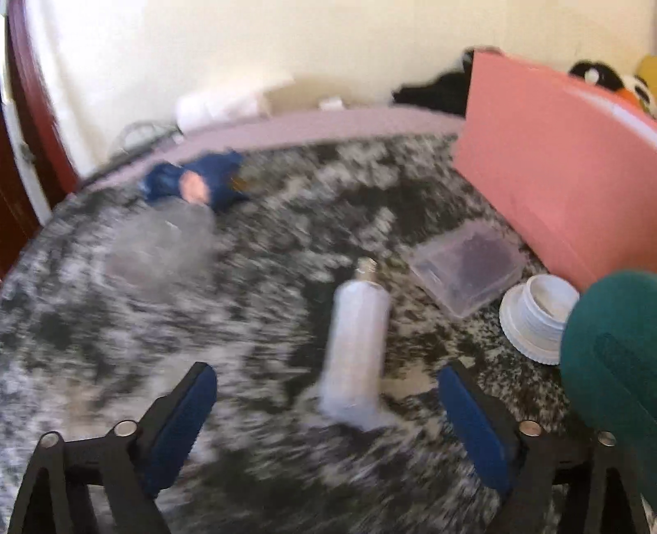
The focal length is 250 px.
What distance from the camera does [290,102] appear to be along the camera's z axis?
0.464 meters

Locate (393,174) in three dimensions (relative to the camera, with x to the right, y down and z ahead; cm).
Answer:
(6.8, -9.8, 26.0)

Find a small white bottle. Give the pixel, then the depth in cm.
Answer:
[357,349], 12.6 cm

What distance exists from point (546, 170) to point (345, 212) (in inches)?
6.38

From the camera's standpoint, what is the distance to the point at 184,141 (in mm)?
393

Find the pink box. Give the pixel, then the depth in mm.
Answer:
(554, 185), 140 mm

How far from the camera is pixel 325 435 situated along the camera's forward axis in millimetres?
118

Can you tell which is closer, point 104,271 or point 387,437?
point 387,437

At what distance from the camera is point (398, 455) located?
4.26 inches

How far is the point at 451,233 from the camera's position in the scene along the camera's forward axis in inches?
7.88

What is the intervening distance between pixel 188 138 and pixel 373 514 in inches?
20.35

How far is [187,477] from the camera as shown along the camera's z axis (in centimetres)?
10.3

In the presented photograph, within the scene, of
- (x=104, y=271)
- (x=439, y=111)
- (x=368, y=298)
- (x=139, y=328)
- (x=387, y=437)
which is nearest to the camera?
(x=387, y=437)

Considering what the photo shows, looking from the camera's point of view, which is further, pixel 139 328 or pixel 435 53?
pixel 435 53

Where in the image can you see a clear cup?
[164, 247]

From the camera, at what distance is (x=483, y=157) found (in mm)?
208

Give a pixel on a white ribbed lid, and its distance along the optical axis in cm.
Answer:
(534, 321), 12.1 cm

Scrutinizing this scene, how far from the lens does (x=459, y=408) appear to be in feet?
0.281

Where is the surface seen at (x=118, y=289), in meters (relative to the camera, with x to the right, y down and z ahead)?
(-0.167, 0.012, 0.189)

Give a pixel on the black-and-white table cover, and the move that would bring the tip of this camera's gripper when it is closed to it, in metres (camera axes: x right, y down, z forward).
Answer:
(103, 349), offset (-0.156, 0.018, 0.022)

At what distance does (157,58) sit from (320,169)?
0.453 meters

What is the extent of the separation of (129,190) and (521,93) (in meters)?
0.430

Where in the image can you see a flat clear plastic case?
[468,271]
